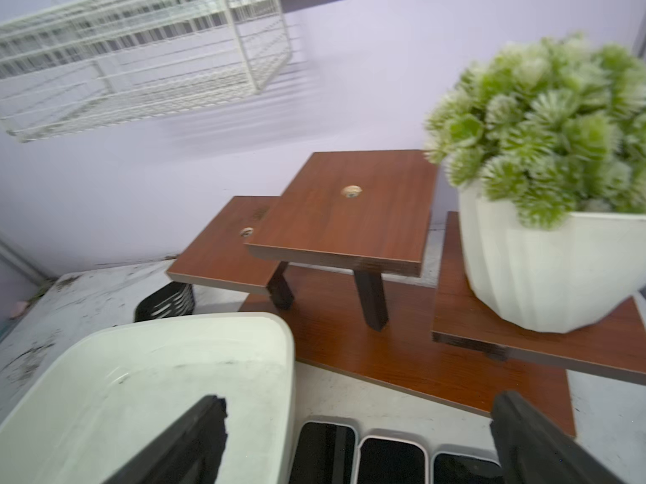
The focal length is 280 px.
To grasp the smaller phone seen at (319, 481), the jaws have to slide left.
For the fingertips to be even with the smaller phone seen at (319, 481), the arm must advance 11 centimeters.
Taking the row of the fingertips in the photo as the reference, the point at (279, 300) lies above it.
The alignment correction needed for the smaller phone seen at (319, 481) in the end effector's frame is 4 centimeters to the left and 26 centimeters down.
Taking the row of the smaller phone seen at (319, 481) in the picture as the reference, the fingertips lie above it.
